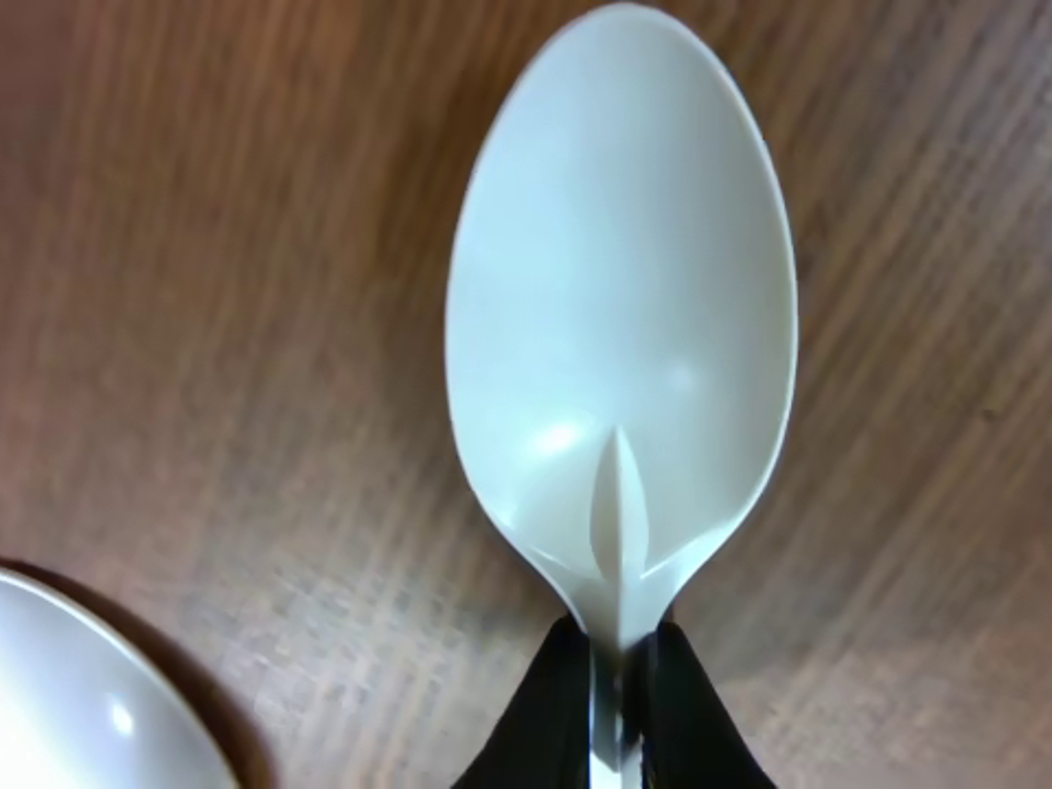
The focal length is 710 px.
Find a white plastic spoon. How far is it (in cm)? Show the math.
Position in the image: (621, 307)
Endpoints: (446, 341), (796, 341)
Apparent size = 796 − 446 = 350 px
Physical size ≈ 3.9 cm
Depth = focal length × physical size / apparent size = 710 × 3.9 / 350 = 7.9 cm
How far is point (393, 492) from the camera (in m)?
0.092
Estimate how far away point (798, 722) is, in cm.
10.1
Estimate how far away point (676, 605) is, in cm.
9.7
